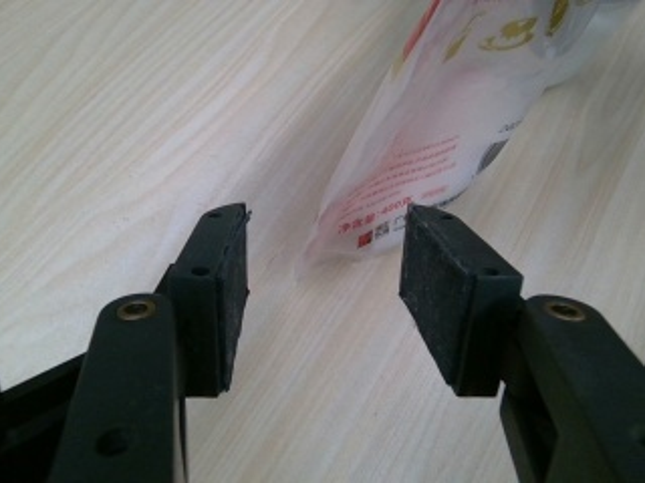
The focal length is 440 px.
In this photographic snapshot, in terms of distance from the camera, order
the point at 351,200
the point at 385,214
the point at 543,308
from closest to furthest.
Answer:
the point at 543,308
the point at 351,200
the point at 385,214

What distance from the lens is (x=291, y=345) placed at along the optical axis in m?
0.20

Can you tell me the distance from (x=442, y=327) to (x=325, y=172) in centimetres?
16.2

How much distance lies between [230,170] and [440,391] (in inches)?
6.00

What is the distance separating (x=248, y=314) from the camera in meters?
0.20

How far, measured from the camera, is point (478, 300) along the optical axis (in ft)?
0.27

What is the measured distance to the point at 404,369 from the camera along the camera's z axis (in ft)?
0.67

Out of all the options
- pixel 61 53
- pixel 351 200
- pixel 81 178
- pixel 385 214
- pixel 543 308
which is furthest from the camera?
pixel 61 53

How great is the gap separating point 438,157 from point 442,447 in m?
0.12

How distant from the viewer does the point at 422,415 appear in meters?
0.20

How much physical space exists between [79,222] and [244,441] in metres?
0.13

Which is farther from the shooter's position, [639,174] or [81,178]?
[639,174]

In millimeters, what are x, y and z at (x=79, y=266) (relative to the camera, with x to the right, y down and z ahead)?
(-116, 12, 202)

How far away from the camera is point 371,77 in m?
0.28

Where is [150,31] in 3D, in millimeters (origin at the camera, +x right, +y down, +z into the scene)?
(-108, -132, 267)

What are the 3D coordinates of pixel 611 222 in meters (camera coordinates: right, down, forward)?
(0.162, -0.011, 0.253)

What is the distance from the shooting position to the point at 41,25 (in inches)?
10.13

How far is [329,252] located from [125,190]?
0.366 ft

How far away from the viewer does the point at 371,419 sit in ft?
0.63

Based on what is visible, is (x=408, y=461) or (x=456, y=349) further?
(x=408, y=461)

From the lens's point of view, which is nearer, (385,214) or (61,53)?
(385,214)

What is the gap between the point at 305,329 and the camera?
20.6 cm

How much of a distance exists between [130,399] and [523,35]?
143 mm
